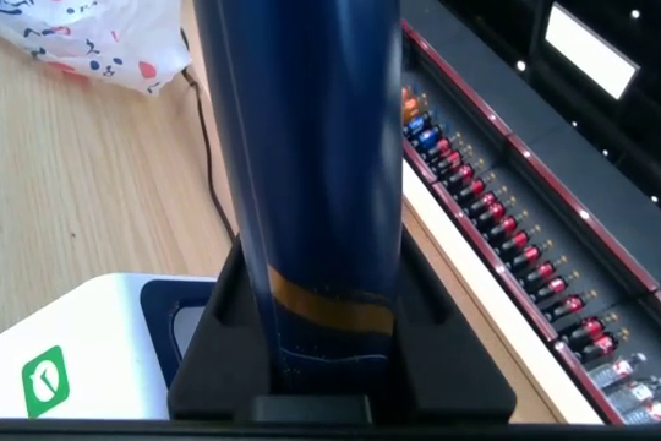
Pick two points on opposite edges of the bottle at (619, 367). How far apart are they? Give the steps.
Actual size ≈ 20.6 cm
Edge pixels: (593, 381), (644, 355)
Size in pixels = √((644 − 593)² + (381 − 355)²) = 57 px
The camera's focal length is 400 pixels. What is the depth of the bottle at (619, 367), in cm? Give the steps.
Distance from the camera = focal length × actual size / size in pixels = 400 × 20.6 / 57 = 144.6 cm
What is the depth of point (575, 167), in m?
1.77
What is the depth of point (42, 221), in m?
0.19
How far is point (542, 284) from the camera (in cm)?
161.6
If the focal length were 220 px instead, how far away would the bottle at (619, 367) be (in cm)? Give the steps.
Distance from the camera = focal length × actual size / size in pixels = 220 × 20.6 / 57 = 79.5 cm
